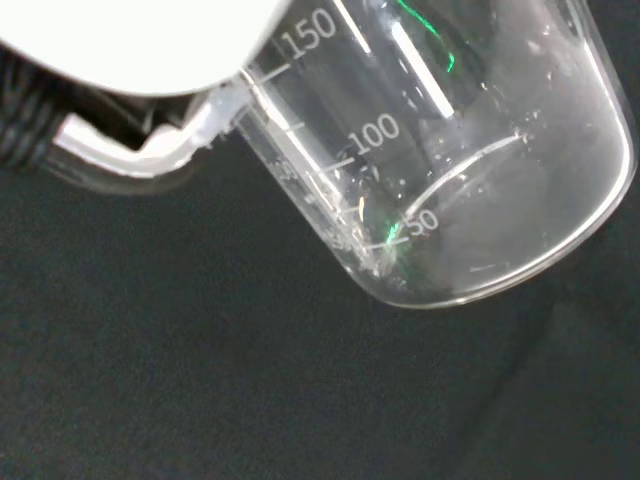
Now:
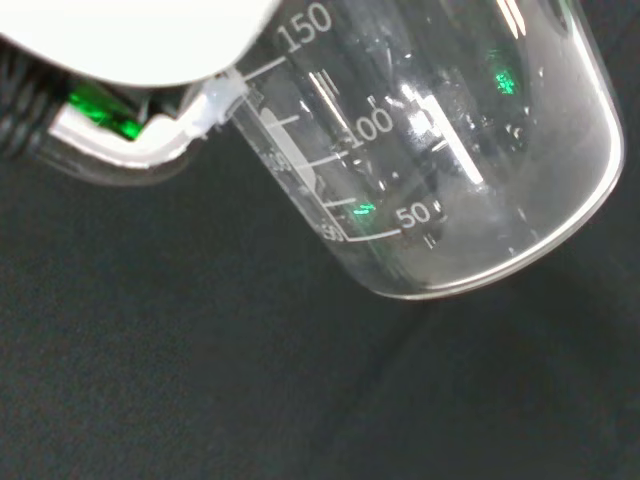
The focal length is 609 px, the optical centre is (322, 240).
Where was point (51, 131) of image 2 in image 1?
[55, 141]
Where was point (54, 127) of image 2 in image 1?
[58, 137]
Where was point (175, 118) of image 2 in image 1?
[180, 128]
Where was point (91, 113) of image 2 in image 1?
[95, 123]
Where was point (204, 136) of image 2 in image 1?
[209, 145]
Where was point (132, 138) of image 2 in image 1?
[137, 148]
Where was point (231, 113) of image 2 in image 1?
[237, 122]
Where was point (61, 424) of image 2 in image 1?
out of view
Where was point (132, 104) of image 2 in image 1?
[136, 114]
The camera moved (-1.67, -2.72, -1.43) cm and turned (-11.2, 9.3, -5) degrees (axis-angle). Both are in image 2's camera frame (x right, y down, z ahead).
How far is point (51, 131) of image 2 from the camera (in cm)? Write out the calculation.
In image 1: (55, 141)
Lens distortion: small
Without the rotation = (55, 141) rotated by (11.2, -9.3, 5) degrees = (-77, -35)
Disparity in y = -35 - 131 = -166 px
Pixels from centre = -35 - 240 = -275 px
Depth = (focal length · move down - pixels from centre · move ahead) / disparity = (609 · (-2.72) - (-275) · (-1.43)) / (-166) = (-1656.48 - 393.25) / (-166) = -2049.73 / (-166) = 12.3 cm
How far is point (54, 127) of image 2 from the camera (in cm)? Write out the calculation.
In image 1: (58, 137)
Lens distortion: small
Without the rotation = (58, 137) rotated by (11.2, -9.3, 5) degrees = (-74, -39)
Disparity in y = -39 - 127 = -166 px
Pixels from centre = -39 - 240 = -279 px
Depth = (focal length · move down - pixels from centre · move ahead) / disparity = (609 · (-2.72) - (-279) · (-1.43)) / (-166) = (-1656.48 - 398.97) / (-166) = -2055.45 / (-166) = 12.4 cm
